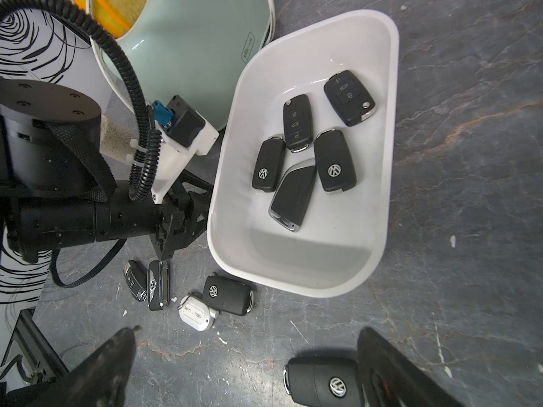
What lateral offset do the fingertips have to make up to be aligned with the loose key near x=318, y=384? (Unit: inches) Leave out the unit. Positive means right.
+2.4
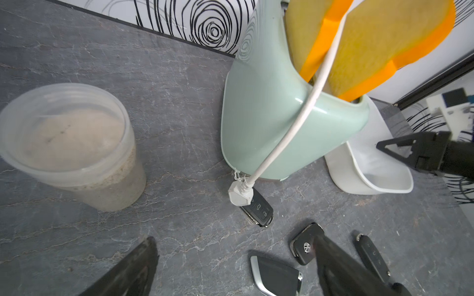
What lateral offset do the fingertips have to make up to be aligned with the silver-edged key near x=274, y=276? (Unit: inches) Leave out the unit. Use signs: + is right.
+2.0
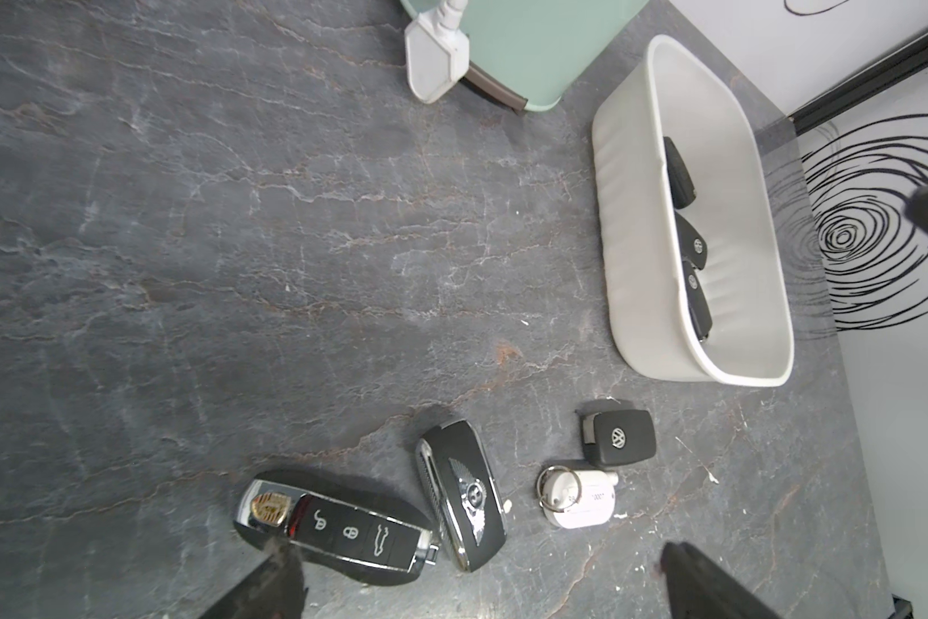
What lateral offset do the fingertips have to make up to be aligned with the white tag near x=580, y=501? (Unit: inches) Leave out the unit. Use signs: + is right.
+2.3
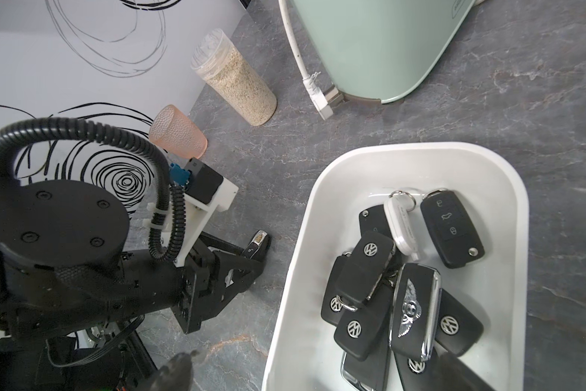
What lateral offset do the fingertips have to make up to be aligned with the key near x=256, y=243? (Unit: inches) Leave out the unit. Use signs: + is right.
-3.1
